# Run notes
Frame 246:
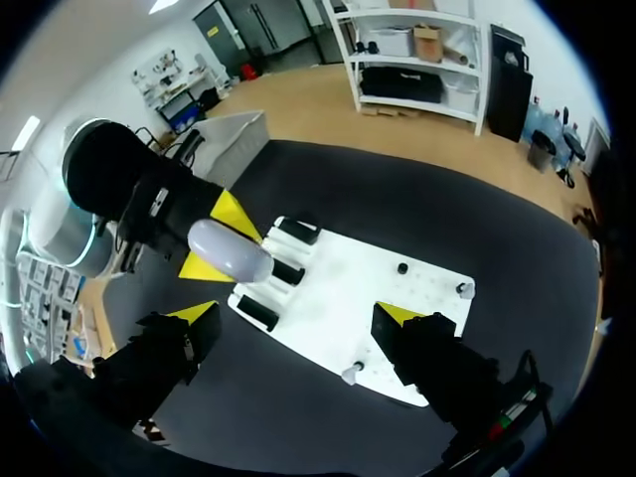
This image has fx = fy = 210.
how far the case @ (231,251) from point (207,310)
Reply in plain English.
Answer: The distance separating the case @ (231,251) and point (207,310) is roughly 3.5 cm.
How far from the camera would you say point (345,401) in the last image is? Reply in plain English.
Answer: The photo places point (345,401) in the last image at a depth of 17.7 cm.
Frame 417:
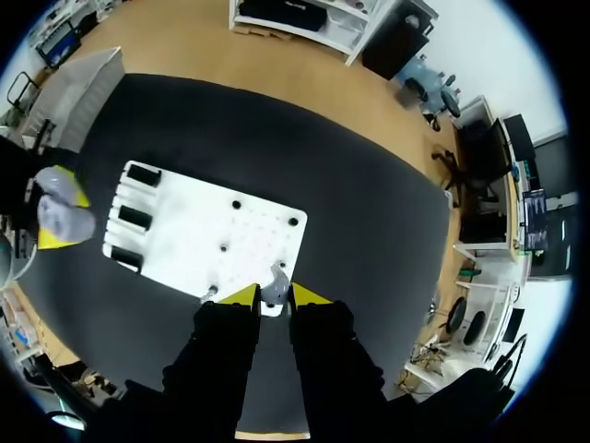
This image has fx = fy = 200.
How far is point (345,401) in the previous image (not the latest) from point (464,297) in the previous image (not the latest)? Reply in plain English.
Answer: Measured point to point, point (345,401) in the previous image (not the latest) and point (464,297) in the previous image (not the latest) are 18.1 cm apart.
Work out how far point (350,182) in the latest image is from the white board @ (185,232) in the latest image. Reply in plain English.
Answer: The 3D distance between point (350,182) in the latest image and the white board @ (185,232) in the latest image comes to 26.8 cm.
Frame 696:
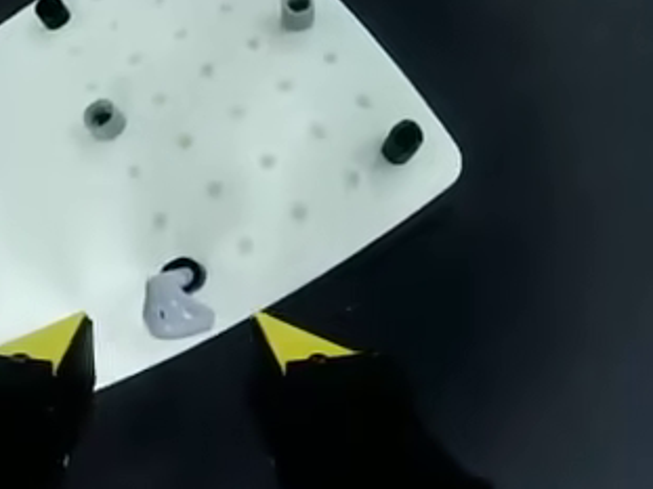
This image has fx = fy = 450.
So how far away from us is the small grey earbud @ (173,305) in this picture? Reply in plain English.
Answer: The distance from the camera to the small grey earbud @ (173,305) is 10.2 cm.
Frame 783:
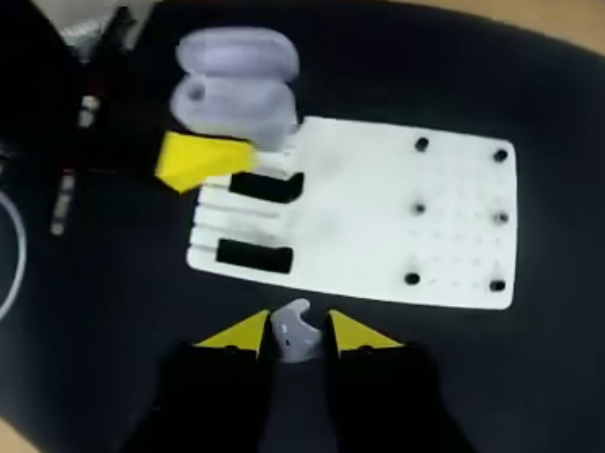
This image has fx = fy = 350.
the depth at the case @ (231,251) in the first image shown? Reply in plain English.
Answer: As far as I can tell, the case @ (231,251) in the first image shown is 11.1 cm from the camera.
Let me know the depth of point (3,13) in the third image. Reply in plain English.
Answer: Along the camera's viewing axis, point (3,13) in the third image is 14.5 cm out.
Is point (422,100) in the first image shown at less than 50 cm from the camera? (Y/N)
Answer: N
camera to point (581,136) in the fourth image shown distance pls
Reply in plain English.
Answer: The range from the camera to point (581,136) in the fourth image shown is 28.5 cm.
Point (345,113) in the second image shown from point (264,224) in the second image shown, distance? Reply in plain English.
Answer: From point (345,113) in the second image shown to point (264,224) in the second image shown it is 130.4 cm.
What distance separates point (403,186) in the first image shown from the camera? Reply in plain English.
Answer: The distance from the camera to point (403,186) in the first image shown is 29.6 cm.
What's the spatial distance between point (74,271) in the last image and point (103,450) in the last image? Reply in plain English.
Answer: Point (74,271) in the last image and point (103,450) in the last image are 21.2 cm apart.
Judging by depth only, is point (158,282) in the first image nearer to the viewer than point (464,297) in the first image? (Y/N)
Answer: N
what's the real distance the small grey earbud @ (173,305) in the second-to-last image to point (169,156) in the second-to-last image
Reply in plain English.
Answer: The segment joining the small grey earbud @ (173,305) in the second-to-last image and point (169,156) in the second-to-last image has a length of 5.9 cm.
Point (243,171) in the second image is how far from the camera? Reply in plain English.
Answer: Point (243,171) in the second image appears at a camera distance of 27.8 cm.
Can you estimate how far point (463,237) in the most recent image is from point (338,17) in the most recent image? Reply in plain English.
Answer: In the real scene, point (338,17) in the most recent image and point (463,237) in the most recent image are separated by 28.2 cm, point to point.
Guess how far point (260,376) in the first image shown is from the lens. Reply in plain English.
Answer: From the lens, point (260,376) in the first image shown is about 22.0 cm away.
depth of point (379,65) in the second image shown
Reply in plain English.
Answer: The depth at point (379,65) in the second image shown is 128.0 cm.
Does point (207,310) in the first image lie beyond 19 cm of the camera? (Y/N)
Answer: N
